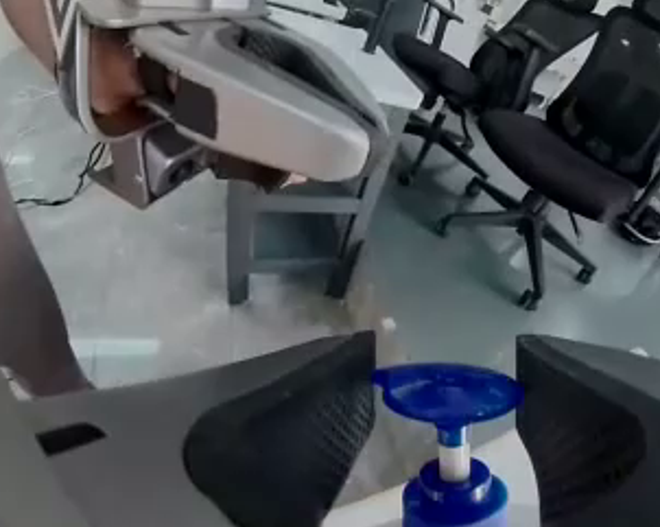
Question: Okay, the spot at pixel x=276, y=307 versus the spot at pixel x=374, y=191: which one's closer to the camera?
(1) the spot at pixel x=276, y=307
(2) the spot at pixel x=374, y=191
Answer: (2)

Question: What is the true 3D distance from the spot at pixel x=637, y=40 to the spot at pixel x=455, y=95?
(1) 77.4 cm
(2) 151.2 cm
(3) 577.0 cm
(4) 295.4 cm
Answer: (1)

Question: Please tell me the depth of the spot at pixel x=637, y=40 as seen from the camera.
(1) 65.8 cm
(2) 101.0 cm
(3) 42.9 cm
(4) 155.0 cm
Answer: (1)

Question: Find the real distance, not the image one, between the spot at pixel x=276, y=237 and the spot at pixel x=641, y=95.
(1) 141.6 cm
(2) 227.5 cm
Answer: (1)

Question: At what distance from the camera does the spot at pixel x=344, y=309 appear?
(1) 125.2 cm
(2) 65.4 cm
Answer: (1)

